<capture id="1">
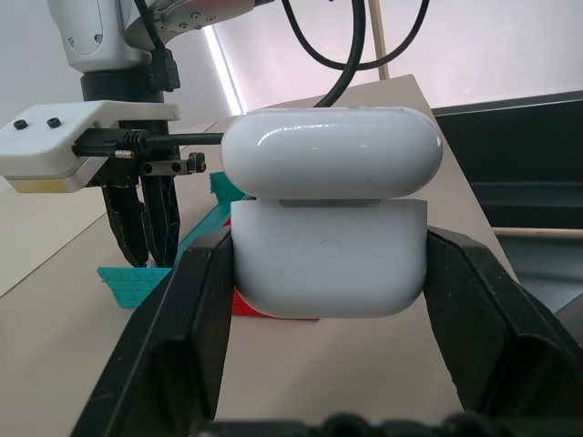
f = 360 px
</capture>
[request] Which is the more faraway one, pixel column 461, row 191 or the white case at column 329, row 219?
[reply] Measured from the camera, the farther of pixel column 461, row 191 and the white case at column 329, row 219 is pixel column 461, row 191.
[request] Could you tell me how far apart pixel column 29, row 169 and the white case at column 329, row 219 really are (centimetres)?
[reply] The 3D distance between pixel column 29, row 169 and the white case at column 329, row 219 comes to 14.3 cm.
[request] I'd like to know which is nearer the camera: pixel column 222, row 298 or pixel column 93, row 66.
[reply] Depth-wise, of pixel column 222, row 298 and pixel column 93, row 66, the nearer is pixel column 222, row 298.
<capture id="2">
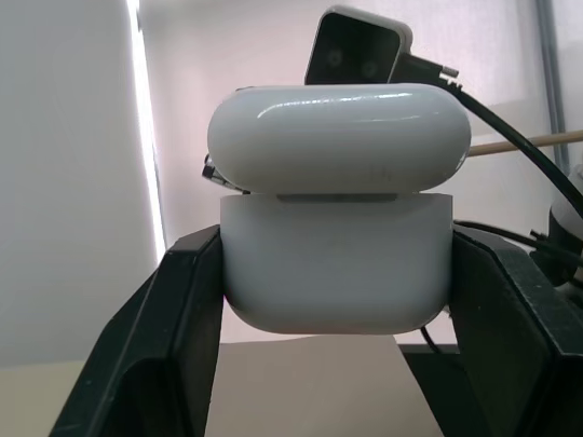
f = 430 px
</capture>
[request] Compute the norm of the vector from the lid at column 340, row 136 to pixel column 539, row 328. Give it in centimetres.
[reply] The distance of the lid at column 340, row 136 from pixel column 539, row 328 is about 4.3 cm.
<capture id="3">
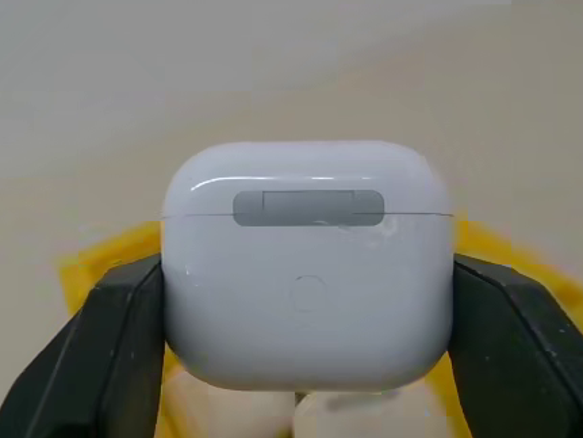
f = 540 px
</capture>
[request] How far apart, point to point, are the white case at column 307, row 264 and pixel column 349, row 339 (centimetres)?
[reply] Going straight from the white case at column 307, row 264 to pixel column 349, row 339 covers 1.4 cm.
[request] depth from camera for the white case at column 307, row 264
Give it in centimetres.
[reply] In camera coordinates, the white case at column 307, row 264 has a depth of 8.7 cm.
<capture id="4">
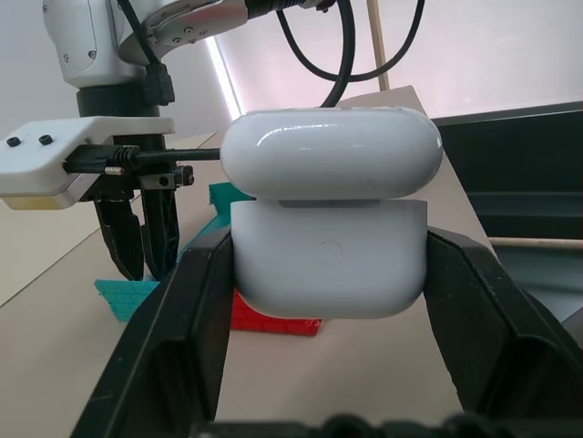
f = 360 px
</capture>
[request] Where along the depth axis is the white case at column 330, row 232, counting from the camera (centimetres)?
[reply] Relative to the camera, the white case at column 330, row 232 sits at a depth of 8.6 cm.
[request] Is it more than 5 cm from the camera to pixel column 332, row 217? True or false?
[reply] true
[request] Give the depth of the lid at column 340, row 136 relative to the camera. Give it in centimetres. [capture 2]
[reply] Measured from the camera, the lid at column 340, row 136 is 7.5 cm away.
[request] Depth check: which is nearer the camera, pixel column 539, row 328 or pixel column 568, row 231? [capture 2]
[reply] Looking at pixel column 539, row 328 and pixel column 568, row 231, what sits nearer the lens is pixel column 539, row 328.
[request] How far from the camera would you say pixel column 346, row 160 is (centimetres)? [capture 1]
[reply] Along the camera's viewing axis, pixel column 346, row 160 is 7.3 cm out.
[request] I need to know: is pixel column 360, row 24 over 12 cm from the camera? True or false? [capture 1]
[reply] true
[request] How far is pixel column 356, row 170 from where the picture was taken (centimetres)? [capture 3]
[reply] The distance from the camera to pixel column 356, row 170 is 8.9 cm.
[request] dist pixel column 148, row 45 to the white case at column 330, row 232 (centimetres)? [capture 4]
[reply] Measured in 3D, the distance from pixel column 148, row 45 to the white case at column 330, row 232 is 19.7 cm.
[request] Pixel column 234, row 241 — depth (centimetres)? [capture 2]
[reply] Seen from the camera, pixel column 234, row 241 lies at a depth of 9.0 cm.
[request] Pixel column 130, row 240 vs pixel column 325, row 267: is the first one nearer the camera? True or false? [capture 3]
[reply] false
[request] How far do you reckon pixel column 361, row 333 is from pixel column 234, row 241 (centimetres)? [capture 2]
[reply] The 3D distance between pixel column 361, row 333 and pixel column 234, row 241 comes to 3.3 cm.
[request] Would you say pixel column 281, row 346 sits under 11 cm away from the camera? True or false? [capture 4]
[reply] false
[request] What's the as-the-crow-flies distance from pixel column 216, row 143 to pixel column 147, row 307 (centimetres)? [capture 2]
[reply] As the crow flies, pixel column 216, row 143 to pixel column 147, row 307 is 3.1 cm.
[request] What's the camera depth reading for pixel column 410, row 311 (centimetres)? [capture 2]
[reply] The depth of pixel column 410, row 311 is 8.6 cm.
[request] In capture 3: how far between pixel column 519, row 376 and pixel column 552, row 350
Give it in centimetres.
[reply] The Euclidean distance from pixel column 519, row 376 to pixel column 552, row 350 measures 0.6 cm.
